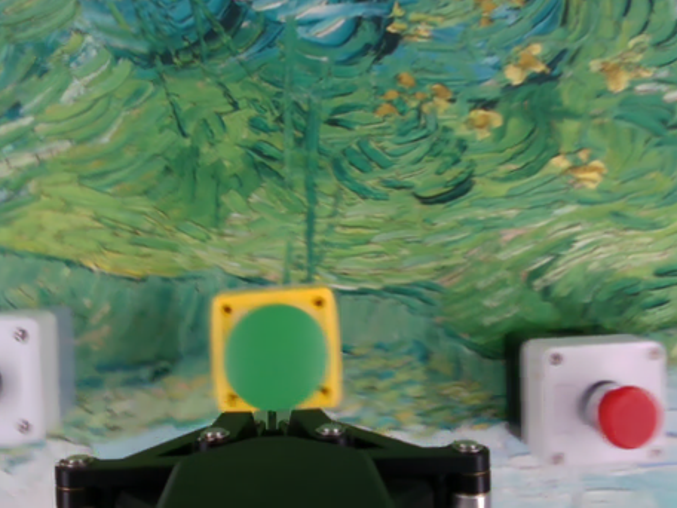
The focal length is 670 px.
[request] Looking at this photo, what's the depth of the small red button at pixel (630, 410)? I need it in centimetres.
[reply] 37 cm
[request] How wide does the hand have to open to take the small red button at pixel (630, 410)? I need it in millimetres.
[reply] 33 mm
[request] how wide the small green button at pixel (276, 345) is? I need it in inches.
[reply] 2 in
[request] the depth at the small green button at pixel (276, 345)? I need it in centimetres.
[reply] 37 cm
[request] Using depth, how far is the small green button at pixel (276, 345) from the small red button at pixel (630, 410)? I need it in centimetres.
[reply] 19 cm
